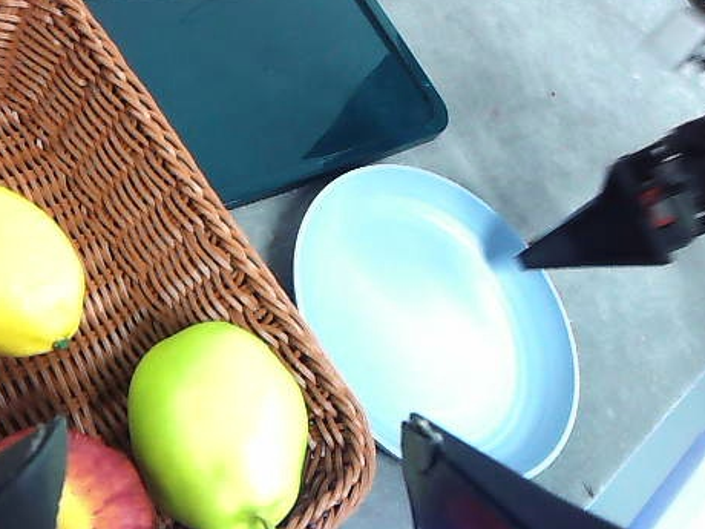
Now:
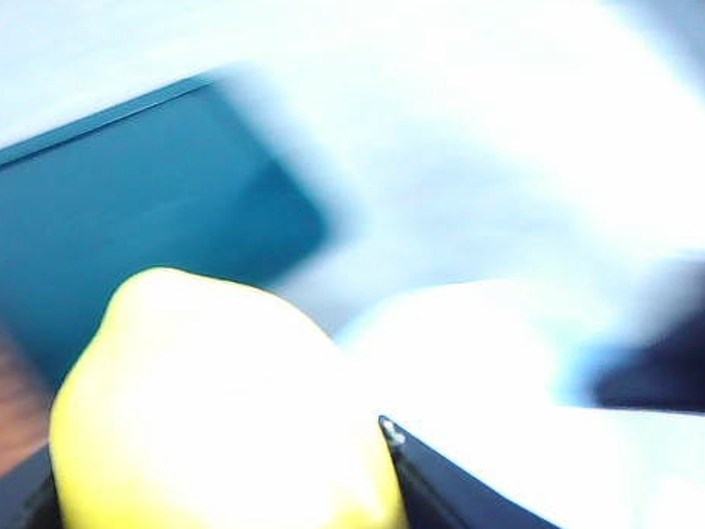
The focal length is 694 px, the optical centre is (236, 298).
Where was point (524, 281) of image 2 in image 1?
hidden
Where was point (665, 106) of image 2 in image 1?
out of view
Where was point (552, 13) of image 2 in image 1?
[648, 0]
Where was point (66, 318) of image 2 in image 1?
[204, 130]
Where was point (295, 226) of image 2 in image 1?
[409, 111]
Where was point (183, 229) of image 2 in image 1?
[311, 86]
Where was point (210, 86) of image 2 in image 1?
out of view
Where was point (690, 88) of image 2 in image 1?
out of view
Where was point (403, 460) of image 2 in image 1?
on the gripper
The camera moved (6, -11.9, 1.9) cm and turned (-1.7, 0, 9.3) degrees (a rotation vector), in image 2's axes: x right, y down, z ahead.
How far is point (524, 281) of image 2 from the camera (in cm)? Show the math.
Match in image 1: hidden, so can't triangulate
Depth ≈ 54.7 cm
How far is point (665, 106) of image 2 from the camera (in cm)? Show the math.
Match in image 1: out of view, so can't triangulate
Depth ≈ 74.4 cm
